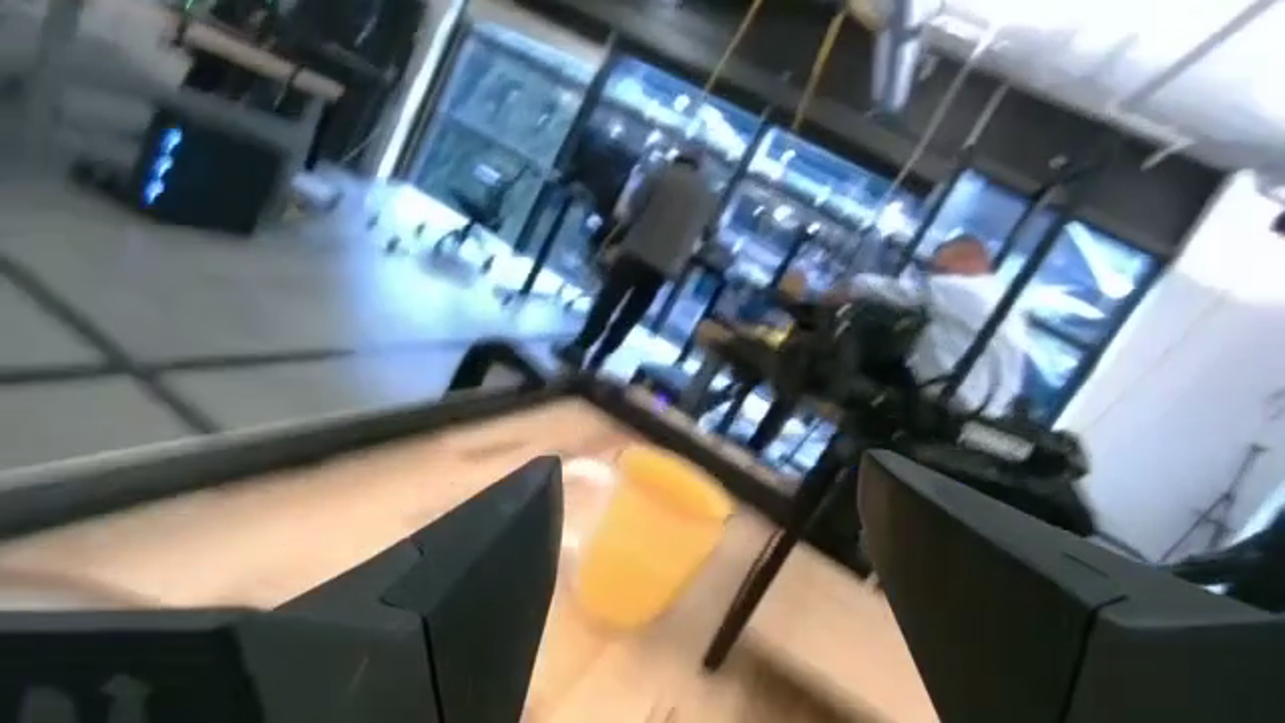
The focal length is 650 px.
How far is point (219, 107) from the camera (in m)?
2.689
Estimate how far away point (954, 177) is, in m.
3.601
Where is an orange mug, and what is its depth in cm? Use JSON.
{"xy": [641, 531], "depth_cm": 40.5}
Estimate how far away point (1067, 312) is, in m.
3.570
